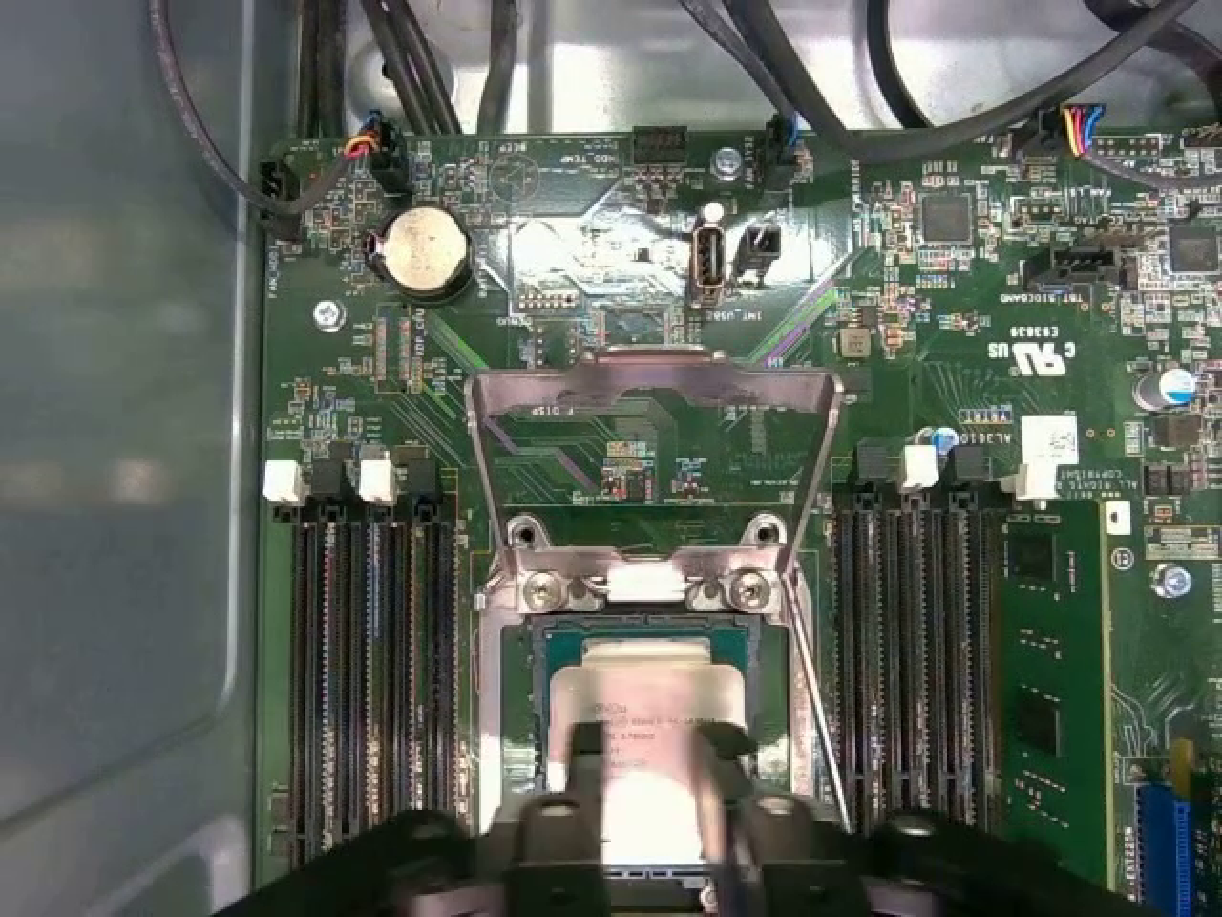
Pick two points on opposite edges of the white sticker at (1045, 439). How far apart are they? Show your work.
Actual span ≈ 1.3 cm
Edge pixels: (1020, 439), (1077, 439)
Span in the image = 1077 − 1020 = 57 px
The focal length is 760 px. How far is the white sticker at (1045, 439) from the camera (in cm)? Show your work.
Distance = focal length × actual span / span in the image = 760 × 1.3 / 57 = 17.3 cm
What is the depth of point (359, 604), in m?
0.172
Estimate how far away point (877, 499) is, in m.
0.170
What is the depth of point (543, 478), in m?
0.176
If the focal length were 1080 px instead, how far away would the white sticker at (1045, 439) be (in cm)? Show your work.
Distance = focal length × actual span / span in the image = 1080 × 1.3 / 57 = 24.6 cm
